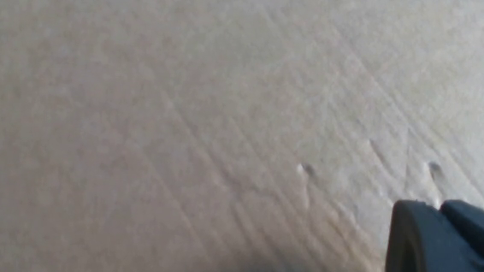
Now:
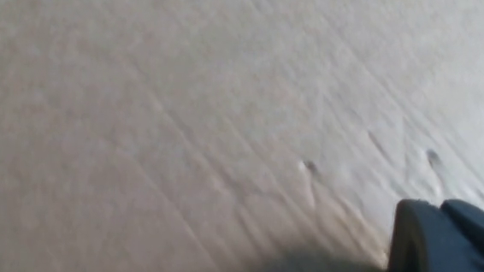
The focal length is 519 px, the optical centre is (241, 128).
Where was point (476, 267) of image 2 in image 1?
on the gripper
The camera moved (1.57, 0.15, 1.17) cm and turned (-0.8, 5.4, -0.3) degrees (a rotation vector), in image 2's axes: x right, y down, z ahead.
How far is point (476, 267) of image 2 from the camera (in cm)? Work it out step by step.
In image 1: it moves with the camera, so can't triangulate
Depth: about 8.8 cm
